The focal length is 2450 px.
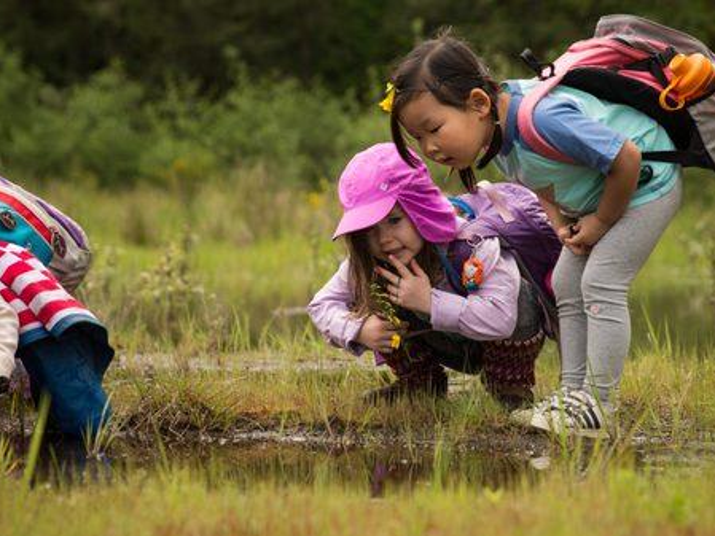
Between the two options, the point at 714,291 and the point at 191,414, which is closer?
the point at 191,414

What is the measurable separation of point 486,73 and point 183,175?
21.5m

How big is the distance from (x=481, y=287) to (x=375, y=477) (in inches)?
60.8

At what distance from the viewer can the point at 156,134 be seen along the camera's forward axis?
42.5 meters

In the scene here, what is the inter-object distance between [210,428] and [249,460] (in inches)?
37.9

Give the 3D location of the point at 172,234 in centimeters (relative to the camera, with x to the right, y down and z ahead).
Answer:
(-175, -32, 2323)

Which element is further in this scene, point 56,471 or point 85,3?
point 85,3

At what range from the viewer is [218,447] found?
8306mm

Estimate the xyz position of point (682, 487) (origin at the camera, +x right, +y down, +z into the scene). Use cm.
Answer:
(84, 57, 635)

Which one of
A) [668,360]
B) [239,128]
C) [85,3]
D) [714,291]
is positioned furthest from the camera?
[85,3]

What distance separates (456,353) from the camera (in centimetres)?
923

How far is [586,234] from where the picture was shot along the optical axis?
823 cm

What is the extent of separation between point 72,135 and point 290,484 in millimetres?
33377

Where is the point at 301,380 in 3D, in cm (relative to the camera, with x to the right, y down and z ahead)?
(-22, 45, 985)

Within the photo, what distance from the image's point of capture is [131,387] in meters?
9.65

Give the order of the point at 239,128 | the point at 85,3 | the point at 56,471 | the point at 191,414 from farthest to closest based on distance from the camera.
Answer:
the point at 85,3, the point at 239,128, the point at 191,414, the point at 56,471

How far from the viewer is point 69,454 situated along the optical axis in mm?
7955

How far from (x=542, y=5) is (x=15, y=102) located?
17.4 m

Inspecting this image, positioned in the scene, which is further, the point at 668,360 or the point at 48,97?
the point at 48,97

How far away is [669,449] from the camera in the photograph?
7903 mm

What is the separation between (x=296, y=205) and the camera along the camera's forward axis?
24869 millimetres

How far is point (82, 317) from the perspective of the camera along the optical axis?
8.08 metres

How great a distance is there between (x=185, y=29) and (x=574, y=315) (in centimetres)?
4820
